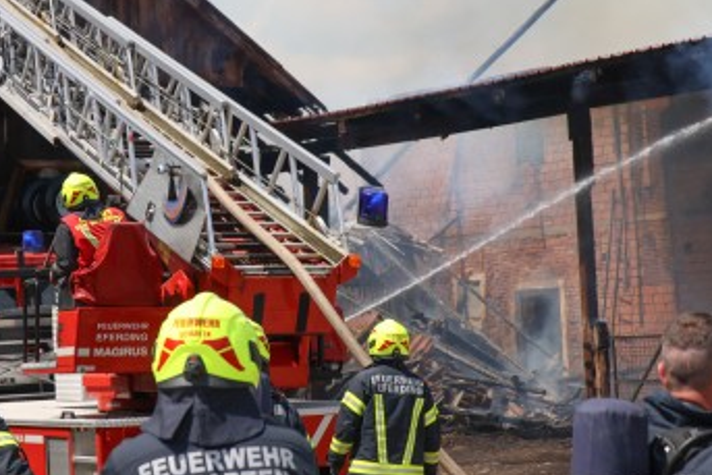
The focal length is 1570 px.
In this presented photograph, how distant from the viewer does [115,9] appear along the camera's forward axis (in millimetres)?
20803

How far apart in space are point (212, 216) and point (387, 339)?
2.07 metres

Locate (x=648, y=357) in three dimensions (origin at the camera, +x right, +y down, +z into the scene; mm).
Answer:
(3587, 1475, 19399)

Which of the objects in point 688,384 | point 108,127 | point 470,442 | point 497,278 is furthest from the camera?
point 497,278

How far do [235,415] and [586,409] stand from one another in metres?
0.85

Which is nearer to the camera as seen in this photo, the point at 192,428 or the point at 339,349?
the point at 192,428

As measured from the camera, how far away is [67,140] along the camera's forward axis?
1371cm

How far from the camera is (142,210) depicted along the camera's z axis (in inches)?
395

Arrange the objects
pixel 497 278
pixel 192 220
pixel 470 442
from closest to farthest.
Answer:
pixel 192 220 → pixel 470 442 → pixel 497 278

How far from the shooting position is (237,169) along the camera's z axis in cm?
1192

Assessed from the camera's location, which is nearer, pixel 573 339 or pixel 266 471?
pixel 266 471

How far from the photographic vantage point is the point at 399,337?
9045 millimetres

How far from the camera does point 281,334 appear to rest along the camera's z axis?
32.8 ft

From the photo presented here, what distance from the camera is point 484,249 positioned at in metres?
26.0

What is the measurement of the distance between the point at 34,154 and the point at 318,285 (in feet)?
38.6

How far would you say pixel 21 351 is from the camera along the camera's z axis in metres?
12.2

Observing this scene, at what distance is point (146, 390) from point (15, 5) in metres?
7.75

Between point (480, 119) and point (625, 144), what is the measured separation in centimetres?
662

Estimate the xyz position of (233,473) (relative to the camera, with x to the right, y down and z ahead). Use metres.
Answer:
(-0.30, 0.58, 3.81)

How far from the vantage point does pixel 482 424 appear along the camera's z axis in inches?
742

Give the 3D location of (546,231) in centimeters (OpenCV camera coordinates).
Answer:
(306, -10, 2524)

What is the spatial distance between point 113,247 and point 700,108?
1193cm

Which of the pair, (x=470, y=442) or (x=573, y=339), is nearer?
(x=470, y=442)
